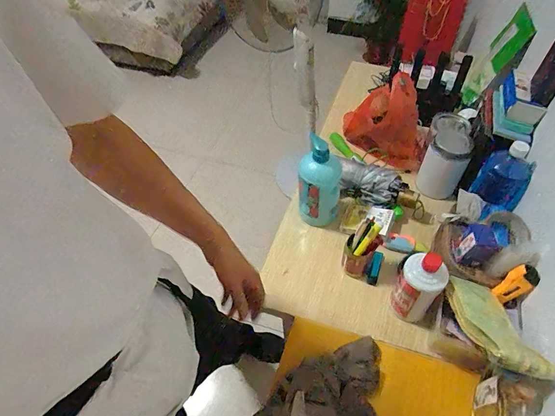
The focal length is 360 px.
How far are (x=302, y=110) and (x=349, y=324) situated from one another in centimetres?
121.4

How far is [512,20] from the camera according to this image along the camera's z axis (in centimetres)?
90.7

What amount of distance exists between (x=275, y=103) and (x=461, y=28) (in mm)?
890

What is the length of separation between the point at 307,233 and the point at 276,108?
37.35 inches

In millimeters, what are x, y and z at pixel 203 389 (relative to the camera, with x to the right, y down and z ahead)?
(-270, 666, 1331)

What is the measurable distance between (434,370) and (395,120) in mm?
576

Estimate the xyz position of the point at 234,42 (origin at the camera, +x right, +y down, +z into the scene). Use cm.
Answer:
(-16.7, -65.5, 142.8)

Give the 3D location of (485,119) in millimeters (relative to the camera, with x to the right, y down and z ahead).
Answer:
(502, -214, 819)

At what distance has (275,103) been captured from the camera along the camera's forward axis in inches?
68.12

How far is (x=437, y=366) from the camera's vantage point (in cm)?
63.1

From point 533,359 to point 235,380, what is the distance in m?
1.127

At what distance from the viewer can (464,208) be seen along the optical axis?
753 mm

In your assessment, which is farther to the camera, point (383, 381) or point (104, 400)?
point (383, 381)

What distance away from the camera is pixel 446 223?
721 millimetres

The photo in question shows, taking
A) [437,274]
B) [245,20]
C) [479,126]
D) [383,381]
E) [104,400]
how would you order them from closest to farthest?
[104,400], [437,274], [383,381], [479,126], [245,20]

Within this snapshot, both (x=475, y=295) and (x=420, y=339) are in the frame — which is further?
(x=420, y=339)

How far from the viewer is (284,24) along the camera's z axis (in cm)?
135.5

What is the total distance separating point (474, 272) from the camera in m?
0.653

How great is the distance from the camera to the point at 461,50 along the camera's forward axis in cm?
112.7

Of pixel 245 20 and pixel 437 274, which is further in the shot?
pixel 245 20

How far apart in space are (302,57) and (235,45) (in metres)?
0.275

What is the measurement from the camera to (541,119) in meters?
0.712

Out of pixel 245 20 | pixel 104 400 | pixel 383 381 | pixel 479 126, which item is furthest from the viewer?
pixel 245 20
